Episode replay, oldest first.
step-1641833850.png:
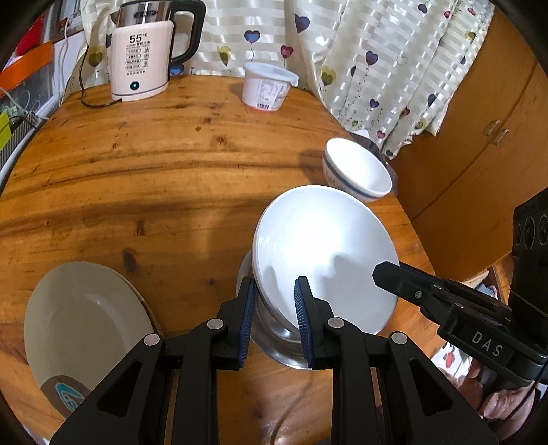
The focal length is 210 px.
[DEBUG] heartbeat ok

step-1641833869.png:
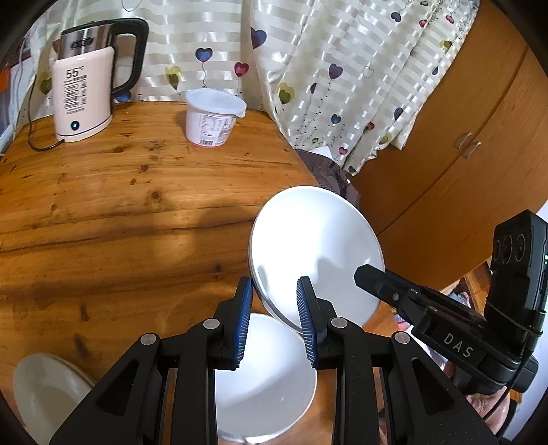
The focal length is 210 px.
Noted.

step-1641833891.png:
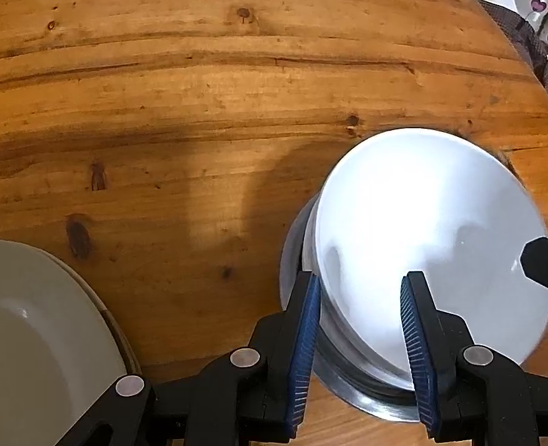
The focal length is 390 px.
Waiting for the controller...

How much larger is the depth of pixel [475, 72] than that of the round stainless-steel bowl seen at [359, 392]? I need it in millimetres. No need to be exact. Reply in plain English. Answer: Pixel [475, 72] is farther by 177 millimeters.
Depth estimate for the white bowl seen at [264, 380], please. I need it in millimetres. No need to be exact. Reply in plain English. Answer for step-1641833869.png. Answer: Somewhere near 176 millimeters.
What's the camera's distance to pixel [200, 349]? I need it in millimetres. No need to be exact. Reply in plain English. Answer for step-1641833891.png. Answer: Estimated at 184 millimeters.
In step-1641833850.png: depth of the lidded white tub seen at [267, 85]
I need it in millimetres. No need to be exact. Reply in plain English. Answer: The camera is 341 millimeters from the lidded white tub seen at [267, 85].
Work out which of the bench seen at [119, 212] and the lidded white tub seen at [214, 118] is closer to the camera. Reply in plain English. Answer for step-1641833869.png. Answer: The bench is closer to the camera.
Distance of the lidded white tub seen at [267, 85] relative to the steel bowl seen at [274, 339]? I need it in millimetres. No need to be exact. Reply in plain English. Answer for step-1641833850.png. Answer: Close to 413 millimeters.
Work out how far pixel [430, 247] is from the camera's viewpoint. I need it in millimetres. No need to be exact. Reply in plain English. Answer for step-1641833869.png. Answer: Around 737 millimeters.
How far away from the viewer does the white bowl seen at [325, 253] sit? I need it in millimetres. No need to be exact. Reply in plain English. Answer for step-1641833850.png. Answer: It's about 167 millimeters away.
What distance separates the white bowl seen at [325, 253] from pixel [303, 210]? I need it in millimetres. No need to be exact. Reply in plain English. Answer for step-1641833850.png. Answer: Best guess: 41 millimeters.
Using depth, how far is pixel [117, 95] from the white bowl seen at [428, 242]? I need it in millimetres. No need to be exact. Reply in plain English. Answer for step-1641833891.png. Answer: Approximately 217 millimeters.
